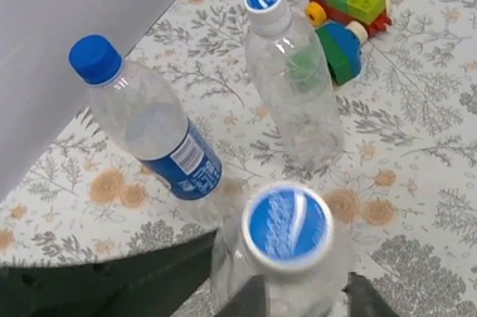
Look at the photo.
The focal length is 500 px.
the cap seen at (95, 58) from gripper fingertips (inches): 10
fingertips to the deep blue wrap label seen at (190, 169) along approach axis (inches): 9
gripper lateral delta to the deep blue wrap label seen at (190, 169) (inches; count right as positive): -4
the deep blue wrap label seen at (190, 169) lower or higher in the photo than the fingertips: higher
